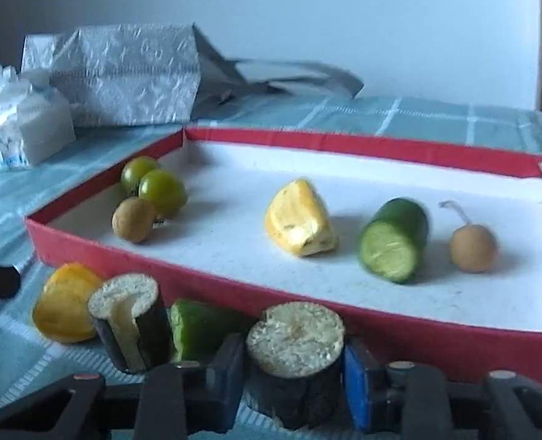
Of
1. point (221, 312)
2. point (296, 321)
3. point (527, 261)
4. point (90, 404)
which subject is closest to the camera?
point (90, 404)

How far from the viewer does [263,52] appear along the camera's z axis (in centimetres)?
76.5

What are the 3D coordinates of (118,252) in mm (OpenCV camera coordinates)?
(-77, 16, 224)

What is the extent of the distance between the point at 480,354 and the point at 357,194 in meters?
0.181

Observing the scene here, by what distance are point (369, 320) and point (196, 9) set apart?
2.492 ft

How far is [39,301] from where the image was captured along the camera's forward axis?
0.704ft

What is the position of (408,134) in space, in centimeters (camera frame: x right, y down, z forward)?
(13.6, -8.6, 43.9)

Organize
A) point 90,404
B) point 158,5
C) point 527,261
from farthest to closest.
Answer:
point 158,5
point 527,261
point 90,404

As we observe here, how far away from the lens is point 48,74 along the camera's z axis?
0.536m

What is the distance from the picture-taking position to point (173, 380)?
0.087m

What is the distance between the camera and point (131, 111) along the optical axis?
0.533 metres

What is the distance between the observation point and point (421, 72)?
0.675 metres

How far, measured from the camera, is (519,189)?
290 mm

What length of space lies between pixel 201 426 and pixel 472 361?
0.113m

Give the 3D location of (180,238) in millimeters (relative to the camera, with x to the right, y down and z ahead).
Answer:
(-58, 12, 296)

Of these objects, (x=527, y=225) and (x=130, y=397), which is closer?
(x=130, y=397)

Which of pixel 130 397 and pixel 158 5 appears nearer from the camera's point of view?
pixel 130 397

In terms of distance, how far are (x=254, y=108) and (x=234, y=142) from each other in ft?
0.619

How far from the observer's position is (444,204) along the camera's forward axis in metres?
0.295

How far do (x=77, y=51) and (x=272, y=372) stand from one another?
553 millimetres

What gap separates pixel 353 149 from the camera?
0.345m

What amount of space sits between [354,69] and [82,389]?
2.348 ft
